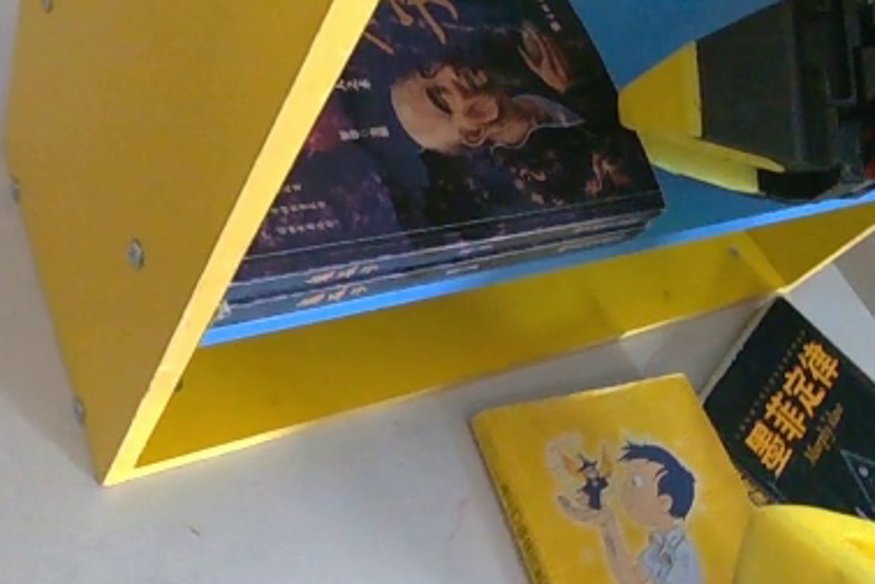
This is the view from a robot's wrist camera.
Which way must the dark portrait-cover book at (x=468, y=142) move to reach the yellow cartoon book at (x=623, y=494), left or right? right
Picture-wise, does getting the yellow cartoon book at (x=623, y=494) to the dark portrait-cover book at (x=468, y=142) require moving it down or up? up
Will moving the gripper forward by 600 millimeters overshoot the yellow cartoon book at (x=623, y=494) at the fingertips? yes
